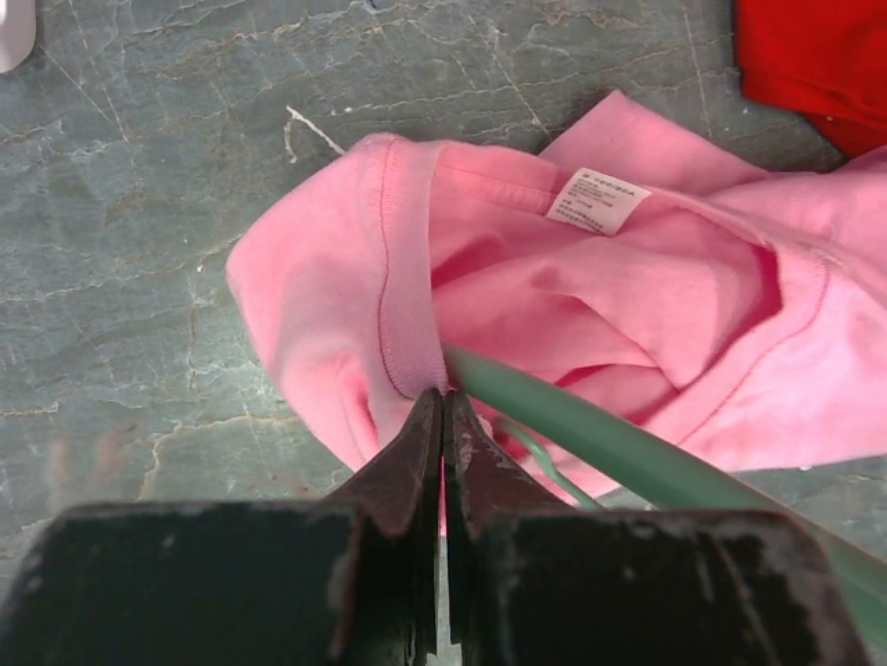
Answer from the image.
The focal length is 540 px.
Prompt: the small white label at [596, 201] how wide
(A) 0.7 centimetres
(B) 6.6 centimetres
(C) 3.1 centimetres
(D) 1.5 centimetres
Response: (C)

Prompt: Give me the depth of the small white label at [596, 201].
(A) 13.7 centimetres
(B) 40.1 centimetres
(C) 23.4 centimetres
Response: (C)

